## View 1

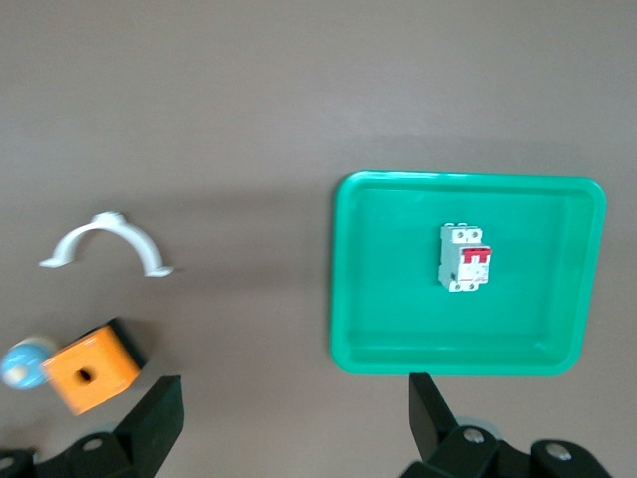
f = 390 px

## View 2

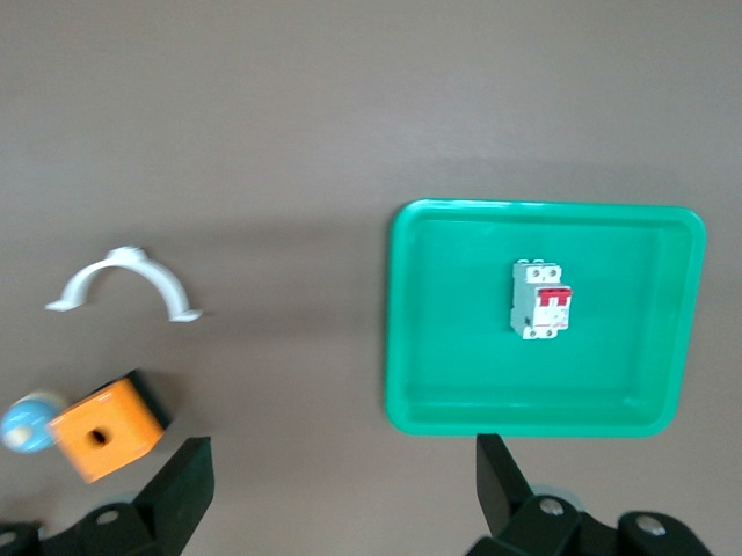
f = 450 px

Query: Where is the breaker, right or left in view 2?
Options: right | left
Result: right
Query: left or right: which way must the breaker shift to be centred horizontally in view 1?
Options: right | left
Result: left
